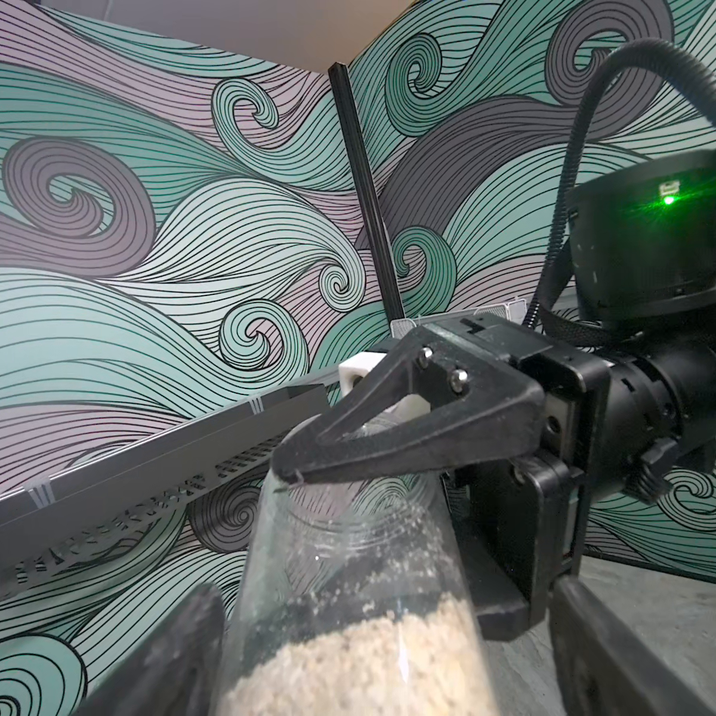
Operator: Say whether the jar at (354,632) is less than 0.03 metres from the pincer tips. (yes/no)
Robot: Yes.
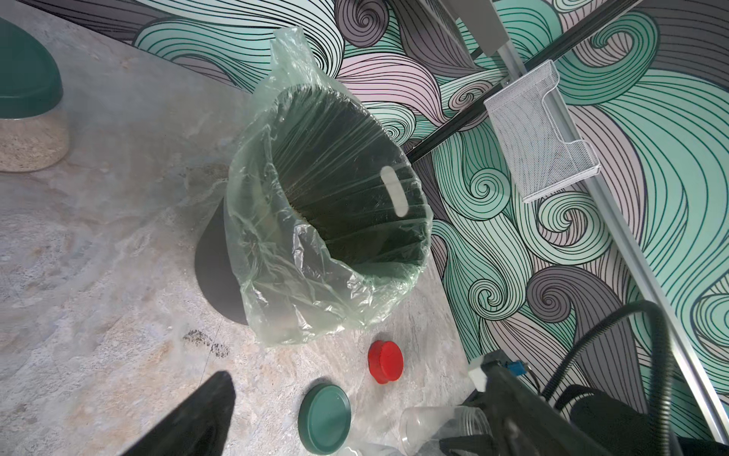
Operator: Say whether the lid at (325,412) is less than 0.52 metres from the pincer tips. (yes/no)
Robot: Yes.
